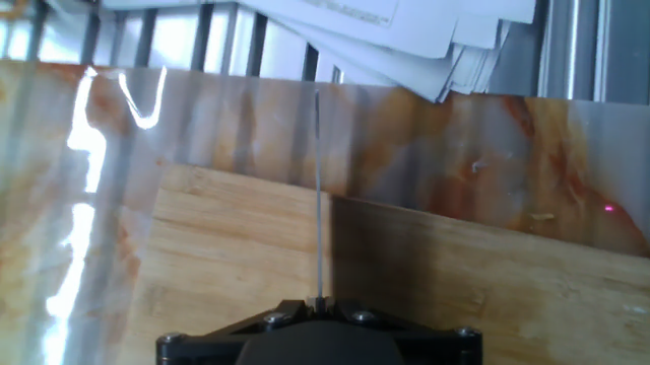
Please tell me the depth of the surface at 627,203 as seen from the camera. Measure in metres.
0.306 m
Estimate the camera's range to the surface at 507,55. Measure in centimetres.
32.2 cm
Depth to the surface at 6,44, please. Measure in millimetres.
330 mm
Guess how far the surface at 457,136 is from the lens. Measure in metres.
0.313 m
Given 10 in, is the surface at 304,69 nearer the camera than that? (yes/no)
no
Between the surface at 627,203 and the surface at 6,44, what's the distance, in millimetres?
446 mm
